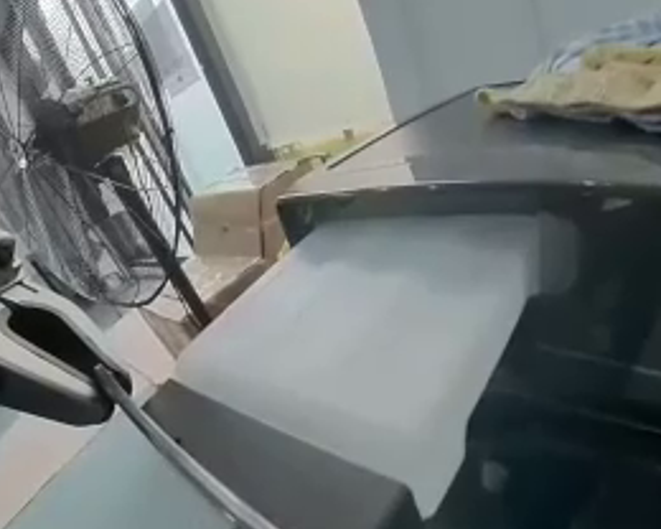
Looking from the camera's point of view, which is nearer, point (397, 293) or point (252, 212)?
point (397, 293)

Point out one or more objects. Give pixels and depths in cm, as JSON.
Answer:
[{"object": "thin bar", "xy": [204, 481], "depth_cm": 11.6}]

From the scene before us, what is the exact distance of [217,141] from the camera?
198.7 centimetres

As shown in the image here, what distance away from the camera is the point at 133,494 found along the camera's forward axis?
1.124 meters

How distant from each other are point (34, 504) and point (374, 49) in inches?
83.49

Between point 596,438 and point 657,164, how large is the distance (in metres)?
0.158

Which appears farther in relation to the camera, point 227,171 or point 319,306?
point 227,171

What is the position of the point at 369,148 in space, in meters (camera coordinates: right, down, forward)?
(0.037, -0.112, 0.380)

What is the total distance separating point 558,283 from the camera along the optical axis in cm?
18.5

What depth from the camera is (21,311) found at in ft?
0.704

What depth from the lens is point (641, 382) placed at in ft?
0.553

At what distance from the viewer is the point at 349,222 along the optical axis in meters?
0.285

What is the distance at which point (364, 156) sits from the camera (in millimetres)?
353

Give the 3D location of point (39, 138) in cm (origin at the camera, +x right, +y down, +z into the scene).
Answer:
(-55.1, -27.8, 66.3)

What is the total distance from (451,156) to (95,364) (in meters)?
0.276

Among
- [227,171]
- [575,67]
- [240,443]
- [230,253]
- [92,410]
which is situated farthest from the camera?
[227,171]

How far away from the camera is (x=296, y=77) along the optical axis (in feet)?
5.080

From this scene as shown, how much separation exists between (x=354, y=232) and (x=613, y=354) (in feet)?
0.593
